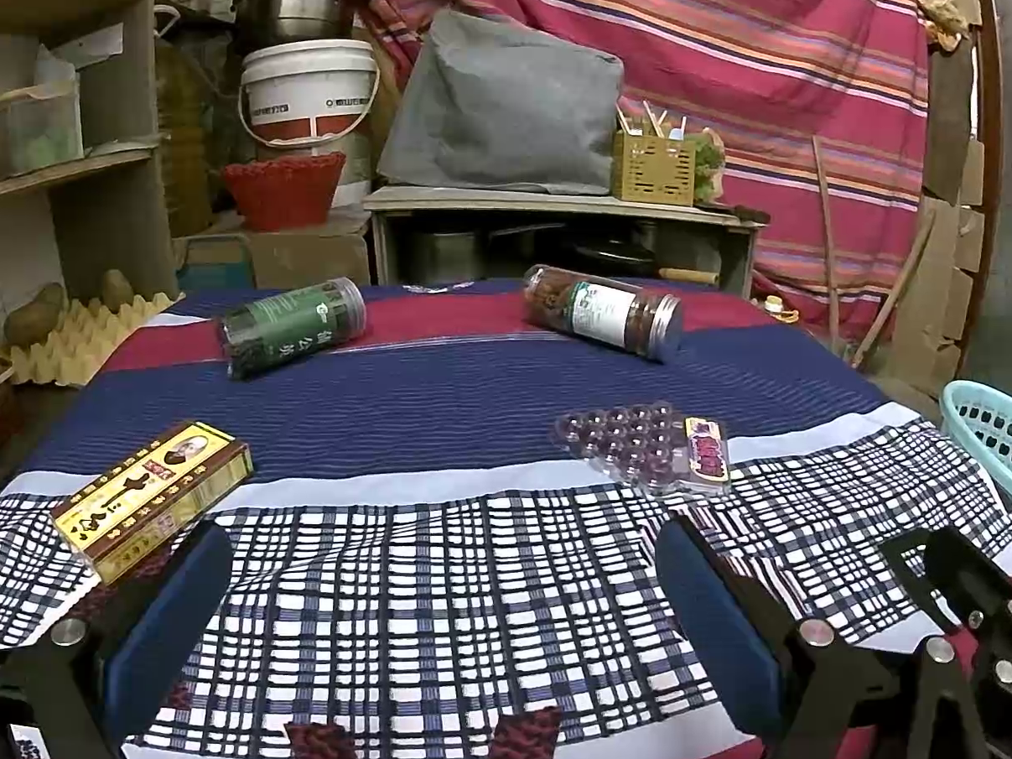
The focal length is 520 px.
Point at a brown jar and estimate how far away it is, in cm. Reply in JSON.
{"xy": [638, 320], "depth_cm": 40.8}
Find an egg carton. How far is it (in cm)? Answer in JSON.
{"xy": [88, 332], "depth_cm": 67.7}
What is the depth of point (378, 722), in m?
0.162
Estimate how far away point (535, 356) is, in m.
0.432
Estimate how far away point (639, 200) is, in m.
0.892
